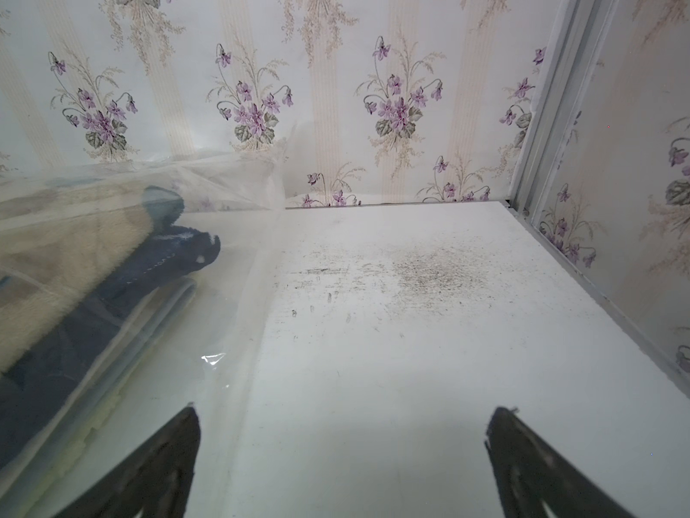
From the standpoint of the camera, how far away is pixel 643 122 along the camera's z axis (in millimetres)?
324

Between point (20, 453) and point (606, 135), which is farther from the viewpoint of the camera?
point (606, 135)

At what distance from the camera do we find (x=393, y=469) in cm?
18.5

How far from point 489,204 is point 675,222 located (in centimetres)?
20.6

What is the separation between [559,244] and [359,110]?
35.7 cm

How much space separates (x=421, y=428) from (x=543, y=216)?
1.378ft

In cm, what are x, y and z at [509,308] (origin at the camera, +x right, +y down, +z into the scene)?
(16.4, 4.6, 29.5)

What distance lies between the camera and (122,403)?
0.711 ft

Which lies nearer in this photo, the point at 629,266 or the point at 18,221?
the point at 18,221

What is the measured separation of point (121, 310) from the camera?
22.0 cm

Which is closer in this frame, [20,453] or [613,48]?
[20,453]

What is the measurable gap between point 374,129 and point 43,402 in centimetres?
45.0

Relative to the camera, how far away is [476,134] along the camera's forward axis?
18.28 inches

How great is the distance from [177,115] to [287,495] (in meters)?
0.476

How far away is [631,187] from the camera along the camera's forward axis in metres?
0.339

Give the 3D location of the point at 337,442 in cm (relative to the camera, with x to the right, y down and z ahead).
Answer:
(-0.5, 11.6, 19.7)

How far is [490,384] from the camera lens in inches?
9.08

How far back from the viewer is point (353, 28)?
1.266 ft

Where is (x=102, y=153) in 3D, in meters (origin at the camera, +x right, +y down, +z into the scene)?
(-0.392, -0.158, 0.456)

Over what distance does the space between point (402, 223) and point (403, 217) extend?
0.049 ft

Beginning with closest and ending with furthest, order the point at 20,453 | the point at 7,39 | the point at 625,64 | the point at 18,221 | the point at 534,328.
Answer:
the point at 20,453
the point at 18,221
the point at 534,328
the point at 625,64
the point at 7,39

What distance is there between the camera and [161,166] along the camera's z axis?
466 millimetres

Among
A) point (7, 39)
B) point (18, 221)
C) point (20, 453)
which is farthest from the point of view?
point (7, 39)
